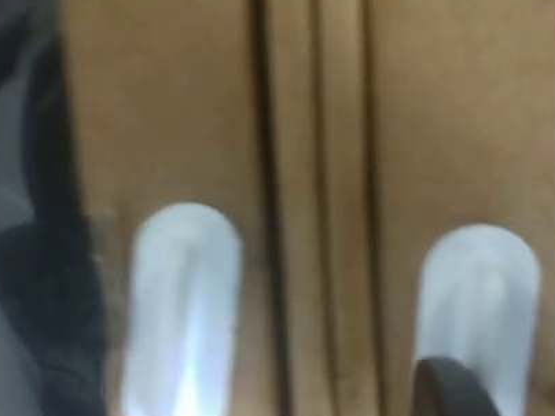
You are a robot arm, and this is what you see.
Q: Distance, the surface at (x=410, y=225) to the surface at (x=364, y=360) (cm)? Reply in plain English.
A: Measured in 3D, the distance from the surface at (x=410, y=225) to the surface at (x=364, y=360) is 2.2 cm.
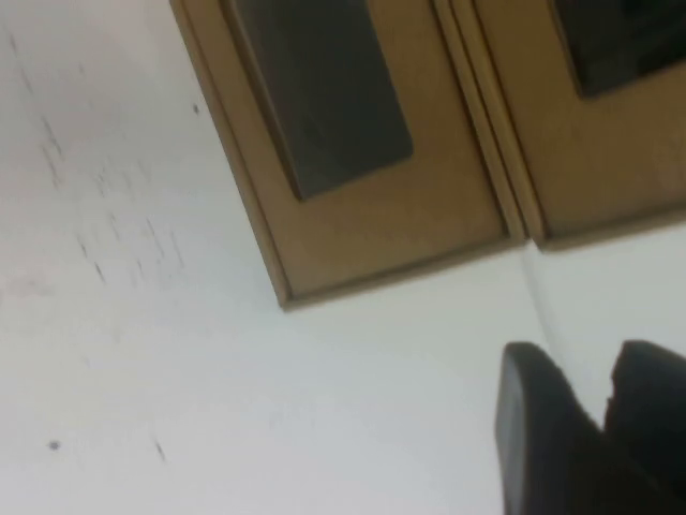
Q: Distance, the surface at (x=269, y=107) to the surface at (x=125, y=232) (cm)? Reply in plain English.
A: Measured in 3D, the distance from the surface at (x=269, y=107) to the surface at (x=125, y=232) is 9.6 cm.
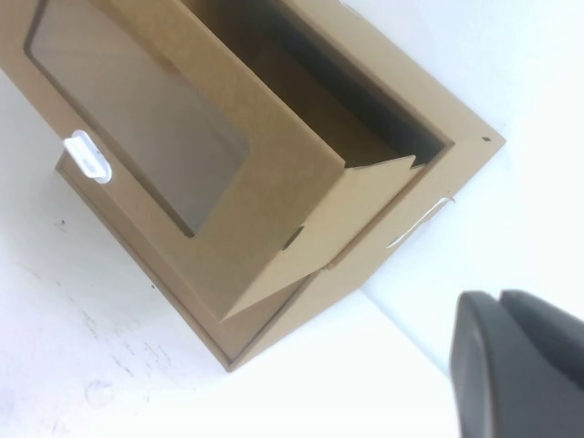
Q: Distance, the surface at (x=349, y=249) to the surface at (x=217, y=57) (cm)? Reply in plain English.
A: Measured in 3D, the distance from the surface at (x=349, y=249) to the surface at (x=217, y=57) is 20.9 cm.
